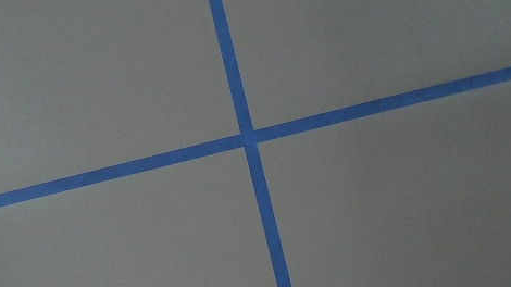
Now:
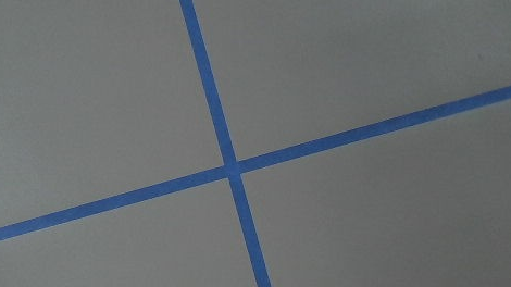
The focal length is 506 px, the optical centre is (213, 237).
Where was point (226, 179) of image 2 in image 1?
[242, 149]
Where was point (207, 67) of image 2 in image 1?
[225, 30]
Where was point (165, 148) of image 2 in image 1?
[179, 114]
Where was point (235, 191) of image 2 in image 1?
[251, 162]
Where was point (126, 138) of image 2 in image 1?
[138, 102]
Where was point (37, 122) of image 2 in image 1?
[44, 83]
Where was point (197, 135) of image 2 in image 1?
[213, 101]
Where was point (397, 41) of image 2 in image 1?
[426, 8]
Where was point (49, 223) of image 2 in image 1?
[55, 189]
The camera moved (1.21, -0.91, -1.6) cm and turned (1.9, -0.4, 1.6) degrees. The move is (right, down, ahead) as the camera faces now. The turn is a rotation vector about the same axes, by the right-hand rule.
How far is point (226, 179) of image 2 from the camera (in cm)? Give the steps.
Same point in image 1: (242, 149)
Lens distortion: small
Corrected for the turn = (242, 149) rotated by (-1.9, 0.4, -1.6) degrees = (243, 165)
Parallax in x = 243 - 226 = 17 px
Pixels from centre = 243 - 213 = 30 px
Depth = (focal length * move right - pixels from centre * move ahead) / parallax = (506 * 1.21 - 30 * (-1.6)) / 17 = (612.26 - (-48)) / 17 = 660.26 / 17 = 38.8 cm
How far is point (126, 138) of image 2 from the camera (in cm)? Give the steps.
Same point in image 1: (138, 102)
Lens distortion: small
Corrected for the turn = (138, 102) rotated by (-1.9, 0.4, -1.6) degrees = (139, 122)
Parallax in y = 122 - 138 = -16 px
Pixels from centre = 122 - 237 = -115 px
Depth = (focal length * move down - pixels from centre * move ahead) / parallax = (506 * (-0.91) - (-115) * (-1.6)) / (-16) = (-460.46 - 184) / (-16) = -644.46 / (-16) = 40.3 cm
